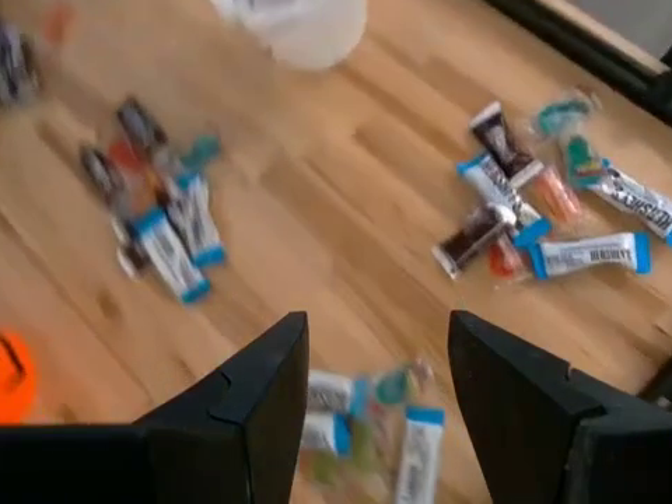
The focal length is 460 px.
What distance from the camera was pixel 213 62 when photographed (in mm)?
488

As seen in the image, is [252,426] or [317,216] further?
[317,216]

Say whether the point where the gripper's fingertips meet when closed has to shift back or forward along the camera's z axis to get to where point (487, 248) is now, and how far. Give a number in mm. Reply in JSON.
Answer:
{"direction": "forward", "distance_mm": 282}

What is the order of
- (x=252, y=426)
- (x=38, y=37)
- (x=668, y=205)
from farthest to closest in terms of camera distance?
(x=38, y=37) → (x=668, y=205) → (x=252, y=426)

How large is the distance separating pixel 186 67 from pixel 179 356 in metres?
0.31

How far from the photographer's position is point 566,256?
0.38 m

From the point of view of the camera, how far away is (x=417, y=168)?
16.78 inches

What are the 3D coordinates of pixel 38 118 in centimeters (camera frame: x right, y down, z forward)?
(-34.2, -15.4, 52.2)

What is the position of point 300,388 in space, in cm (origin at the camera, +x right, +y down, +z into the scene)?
(-0.7, 2.8, 9.2)

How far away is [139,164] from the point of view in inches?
18.88

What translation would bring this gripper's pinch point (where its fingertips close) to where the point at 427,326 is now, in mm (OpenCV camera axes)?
(69, 48, 293)

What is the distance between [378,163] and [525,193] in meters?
0.14

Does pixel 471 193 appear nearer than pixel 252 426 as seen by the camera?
No

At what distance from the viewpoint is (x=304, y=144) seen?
453mm

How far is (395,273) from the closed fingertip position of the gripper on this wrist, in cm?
30.9

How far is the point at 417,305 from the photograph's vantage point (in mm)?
407

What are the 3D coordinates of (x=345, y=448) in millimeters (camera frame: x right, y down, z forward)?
(8, 163, 375)

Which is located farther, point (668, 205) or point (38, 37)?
point (38, 37)

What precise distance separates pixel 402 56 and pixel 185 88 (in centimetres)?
23.2

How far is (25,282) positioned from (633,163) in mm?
613

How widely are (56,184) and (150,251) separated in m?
0.16

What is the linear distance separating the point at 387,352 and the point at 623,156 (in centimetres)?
26.9

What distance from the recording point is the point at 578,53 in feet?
1.32

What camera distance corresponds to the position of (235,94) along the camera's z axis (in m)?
0.48

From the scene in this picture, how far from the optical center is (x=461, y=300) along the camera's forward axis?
1.313 feet

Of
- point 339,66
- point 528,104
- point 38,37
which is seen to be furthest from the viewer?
point 38,37

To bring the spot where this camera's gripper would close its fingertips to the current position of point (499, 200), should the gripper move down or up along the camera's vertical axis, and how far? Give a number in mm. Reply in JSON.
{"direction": "up", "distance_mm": 63}
